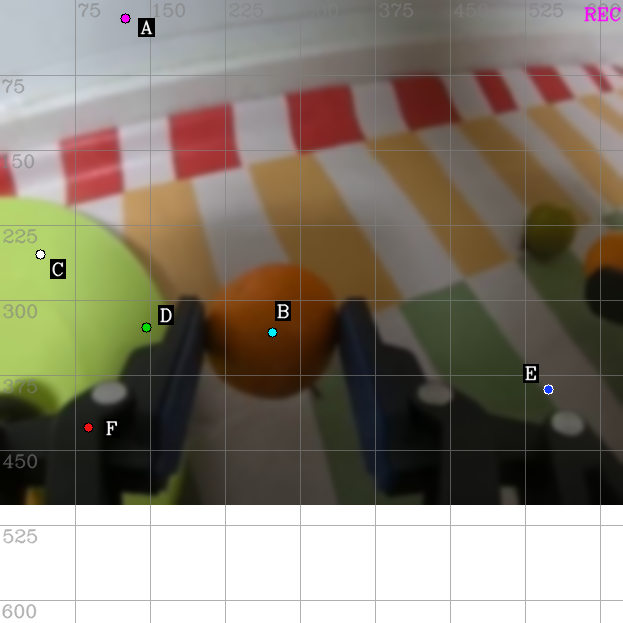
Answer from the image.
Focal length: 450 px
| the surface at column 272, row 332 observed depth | 0.114 m |
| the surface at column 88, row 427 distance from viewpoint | 0.068 m |
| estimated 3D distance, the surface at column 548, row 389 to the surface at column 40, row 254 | 0.225 m |
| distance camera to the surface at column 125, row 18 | 0.198 m |
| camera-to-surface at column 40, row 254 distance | 0.175 m |
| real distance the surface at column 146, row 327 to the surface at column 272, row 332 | 0.064 m |
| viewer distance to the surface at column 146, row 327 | 0.155 m |
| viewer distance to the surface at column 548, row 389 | 0.164 m |
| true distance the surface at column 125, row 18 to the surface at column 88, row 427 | 0.209 m |
